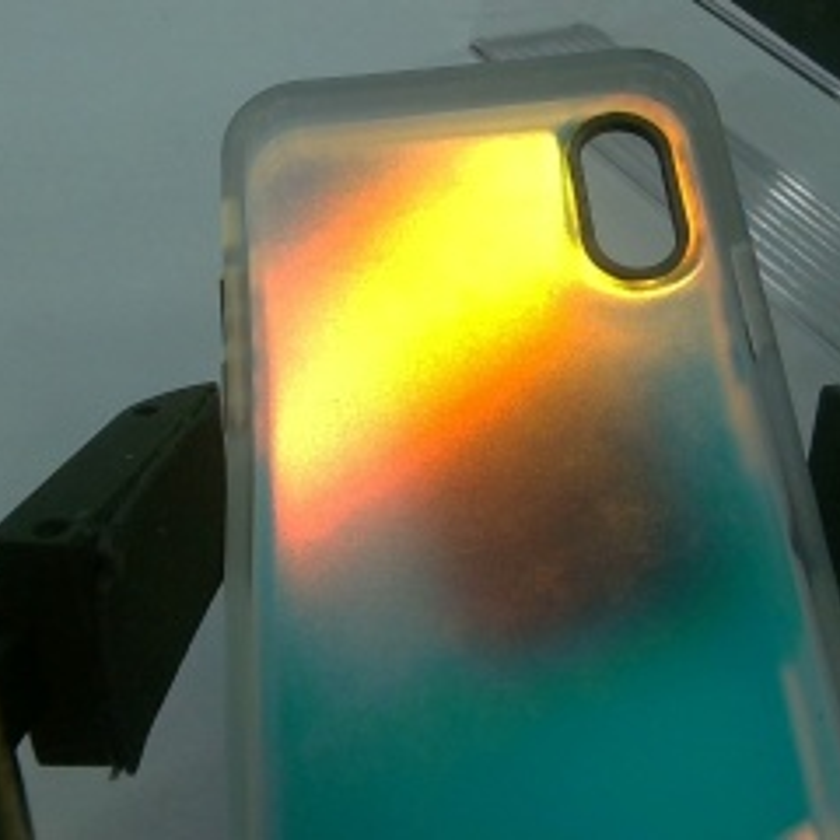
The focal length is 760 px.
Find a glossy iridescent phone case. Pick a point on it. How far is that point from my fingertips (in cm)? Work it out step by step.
Where the fingertips would meet: at (505, 433), depth ≈ 11.2 cm
Glossy iridescent phone case: at (537, 663), depth ≈ 8.0 cm
Forward = object depth - fingertip depth = 8.0 - 11.2 = -3.2 cm
Right of the fingertips ≈ 0.1 cm
Down from the fingertips ≈ 2.4 cm
Distance = √(forward² + right² + down²) = √((-3.2)² + 0.1² + 2.4²) = 4.0 cm
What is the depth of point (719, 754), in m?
0.076
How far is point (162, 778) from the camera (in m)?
0.141
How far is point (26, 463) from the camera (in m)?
0.172
